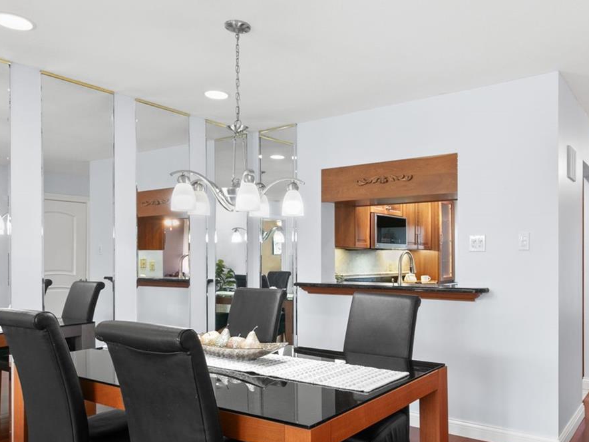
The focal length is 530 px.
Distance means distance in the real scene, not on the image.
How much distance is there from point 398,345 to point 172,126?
2791 millimetres

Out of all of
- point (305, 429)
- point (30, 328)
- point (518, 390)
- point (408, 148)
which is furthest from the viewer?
point (408, 148)

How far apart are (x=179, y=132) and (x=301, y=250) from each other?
4.55 feet

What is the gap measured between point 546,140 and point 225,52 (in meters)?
2.01

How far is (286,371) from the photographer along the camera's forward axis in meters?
2.30

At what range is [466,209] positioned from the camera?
355 centimetres

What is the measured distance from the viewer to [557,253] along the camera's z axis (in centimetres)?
306

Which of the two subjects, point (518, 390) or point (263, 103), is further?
point (263, 103)

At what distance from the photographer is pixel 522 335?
3.21 metres

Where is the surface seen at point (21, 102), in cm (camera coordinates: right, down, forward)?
(-162, -71, 360)

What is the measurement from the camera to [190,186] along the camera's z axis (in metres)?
2.79

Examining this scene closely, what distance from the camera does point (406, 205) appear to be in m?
6.24

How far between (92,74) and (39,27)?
2.40 feet

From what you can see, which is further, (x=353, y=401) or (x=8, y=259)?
(x=8, y=259)

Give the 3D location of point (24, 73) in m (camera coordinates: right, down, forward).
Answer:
(-1.60, -0.89, 3.61)

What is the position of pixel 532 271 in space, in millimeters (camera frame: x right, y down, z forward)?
(1524, 324, 3176)

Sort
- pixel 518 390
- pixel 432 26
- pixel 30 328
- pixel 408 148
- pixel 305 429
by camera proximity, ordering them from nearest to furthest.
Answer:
pixel 305 429, pixel 30 328, pixel 432 26, pixel 518 390, pixel 408 148

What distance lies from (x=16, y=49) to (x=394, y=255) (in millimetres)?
4232

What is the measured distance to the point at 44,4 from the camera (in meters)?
2.72

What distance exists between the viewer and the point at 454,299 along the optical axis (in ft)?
11.4

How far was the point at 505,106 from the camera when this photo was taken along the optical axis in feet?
11.0

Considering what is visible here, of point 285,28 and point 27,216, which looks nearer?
point 285,28

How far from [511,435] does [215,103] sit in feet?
10.6
